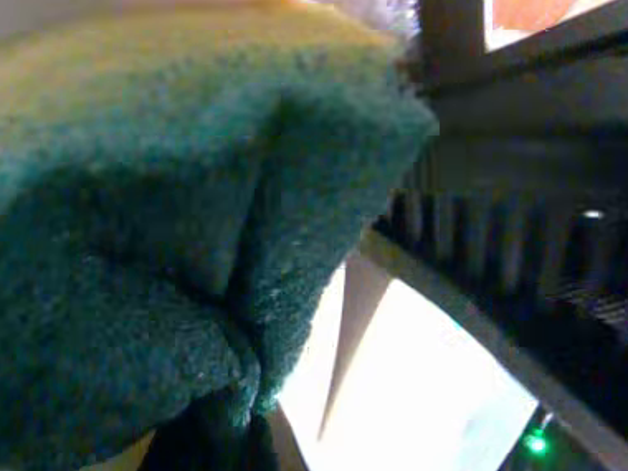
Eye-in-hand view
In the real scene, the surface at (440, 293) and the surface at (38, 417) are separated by 0.066 m, point to point.
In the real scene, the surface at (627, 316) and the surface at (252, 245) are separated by 0.051 m, point to point.
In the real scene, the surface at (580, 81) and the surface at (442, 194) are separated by 0.032 m, point to point.
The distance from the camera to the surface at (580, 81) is 0.052 m.
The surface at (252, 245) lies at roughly 0.084 m from the camera.
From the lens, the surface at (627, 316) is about 0.076 m away.
